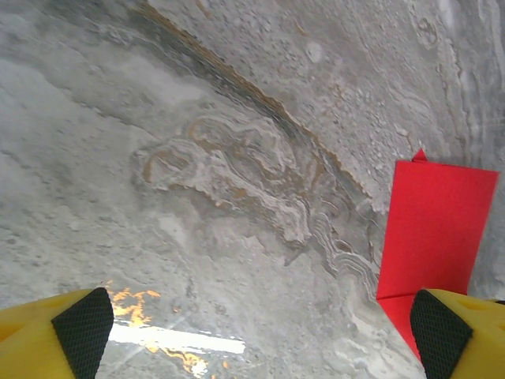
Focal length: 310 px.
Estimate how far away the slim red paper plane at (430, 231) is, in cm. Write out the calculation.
True size ≈ 13.4 cm
Edge pixels: (401, 335), (449, 165)
Size in pixels = √((449 − 401)² + (335 − 165)²) = 177 px
Depth = focal length × true size / size in pixels = 310 × 13.4 / 177 = 23.5 cm
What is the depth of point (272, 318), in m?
0.18
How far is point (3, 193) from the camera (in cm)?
11.2
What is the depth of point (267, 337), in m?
0.18
